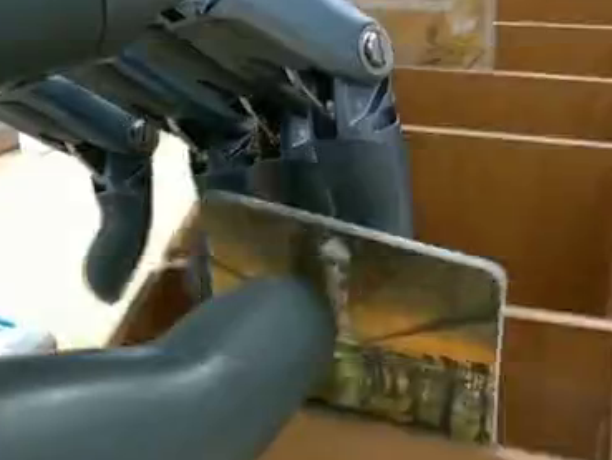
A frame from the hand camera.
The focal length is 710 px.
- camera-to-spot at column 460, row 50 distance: 184 mm
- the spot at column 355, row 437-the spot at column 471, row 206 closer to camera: The spot at column 355, row 437
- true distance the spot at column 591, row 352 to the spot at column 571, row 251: 49 mm
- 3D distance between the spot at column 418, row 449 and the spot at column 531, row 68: 121 mm
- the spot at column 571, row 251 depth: 155 mm
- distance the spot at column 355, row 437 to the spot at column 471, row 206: 73 mm
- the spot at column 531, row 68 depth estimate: 187 mm
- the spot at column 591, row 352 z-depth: 111 mm
